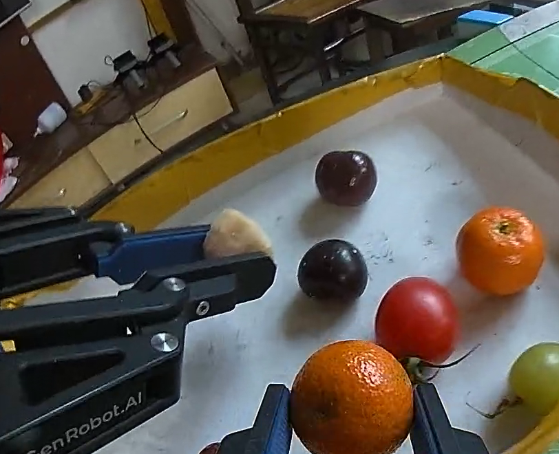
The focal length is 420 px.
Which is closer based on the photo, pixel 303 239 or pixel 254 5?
pixel 303 239

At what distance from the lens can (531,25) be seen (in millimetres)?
245

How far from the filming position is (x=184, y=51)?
1.76 meters

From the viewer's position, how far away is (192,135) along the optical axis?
5.536ft

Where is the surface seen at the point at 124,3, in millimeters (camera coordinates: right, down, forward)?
(-706, -1003, 1608)

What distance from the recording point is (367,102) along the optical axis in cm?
23.1

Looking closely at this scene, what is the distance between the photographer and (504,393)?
129 mm

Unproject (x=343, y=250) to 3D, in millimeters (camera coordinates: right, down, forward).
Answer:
(26, 9, 170)

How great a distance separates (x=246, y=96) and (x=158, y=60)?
16.80 inches

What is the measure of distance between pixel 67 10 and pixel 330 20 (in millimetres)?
1163

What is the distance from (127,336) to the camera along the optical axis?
0.10 meters

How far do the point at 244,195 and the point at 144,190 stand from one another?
0.184 ft

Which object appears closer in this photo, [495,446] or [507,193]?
[495,446]

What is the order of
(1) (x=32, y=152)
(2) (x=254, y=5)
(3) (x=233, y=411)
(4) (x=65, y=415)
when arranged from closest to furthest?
(4) (x=65, y=415) → (3) (x=233, y=411) → (2) (x=254, y=5) → (1) (x=32, y=152)

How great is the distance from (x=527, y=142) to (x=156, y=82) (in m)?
1.67

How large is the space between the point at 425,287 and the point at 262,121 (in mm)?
124

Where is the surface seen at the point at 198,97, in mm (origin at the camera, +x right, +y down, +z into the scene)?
(-326, -513, 1603)

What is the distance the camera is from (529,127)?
0.606 ft

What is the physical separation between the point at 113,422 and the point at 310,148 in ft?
0.61

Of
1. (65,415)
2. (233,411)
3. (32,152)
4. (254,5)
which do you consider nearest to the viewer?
(65,415)

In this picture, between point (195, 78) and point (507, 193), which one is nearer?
point (507, 193)

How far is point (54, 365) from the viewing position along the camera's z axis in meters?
0.08

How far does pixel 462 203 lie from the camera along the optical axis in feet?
0.63
